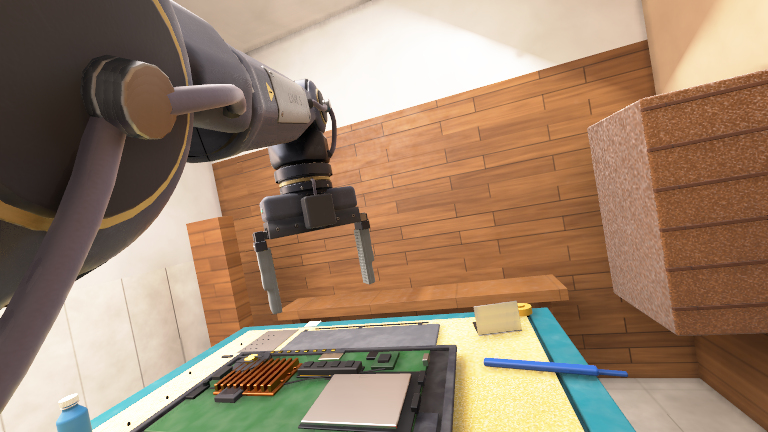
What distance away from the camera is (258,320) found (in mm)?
2338

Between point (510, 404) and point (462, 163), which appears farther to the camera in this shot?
point (462, 163)

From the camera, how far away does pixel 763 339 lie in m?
1.138

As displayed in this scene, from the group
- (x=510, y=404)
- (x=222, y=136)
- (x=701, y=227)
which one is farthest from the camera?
(x=701, y=227)

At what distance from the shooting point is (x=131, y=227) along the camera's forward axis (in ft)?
0.246

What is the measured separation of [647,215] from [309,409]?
1362mm

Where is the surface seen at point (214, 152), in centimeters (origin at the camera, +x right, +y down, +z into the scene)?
(-9.6, -3.6, 15.9)

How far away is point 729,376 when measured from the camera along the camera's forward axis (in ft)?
4.388

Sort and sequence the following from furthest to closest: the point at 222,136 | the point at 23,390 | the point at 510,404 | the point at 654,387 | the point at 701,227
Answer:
the point at 654,387 → the point at 23,390 → the point at 701,227 → the point at 510,404 → the point at 222,136

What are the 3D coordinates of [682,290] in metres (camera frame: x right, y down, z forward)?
(1.104, 0.275, 1.039)

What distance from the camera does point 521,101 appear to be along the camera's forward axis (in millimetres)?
1672

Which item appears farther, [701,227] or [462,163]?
[462,163]

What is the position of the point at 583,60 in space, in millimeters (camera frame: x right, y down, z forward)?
(1114, -869, 1570)

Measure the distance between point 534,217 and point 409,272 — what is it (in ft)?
2.830

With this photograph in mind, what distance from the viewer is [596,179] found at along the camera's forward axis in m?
1.477

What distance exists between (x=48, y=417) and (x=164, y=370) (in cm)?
50.4

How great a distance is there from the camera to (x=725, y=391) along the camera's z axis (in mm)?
1377

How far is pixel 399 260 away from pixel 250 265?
126.4 cm

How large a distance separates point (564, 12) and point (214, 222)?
2.330 m

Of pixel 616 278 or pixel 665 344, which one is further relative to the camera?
pixel 665 344

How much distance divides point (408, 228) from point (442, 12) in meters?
1.381

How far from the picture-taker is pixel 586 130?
159.2 centimetres

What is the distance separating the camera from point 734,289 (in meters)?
0.998
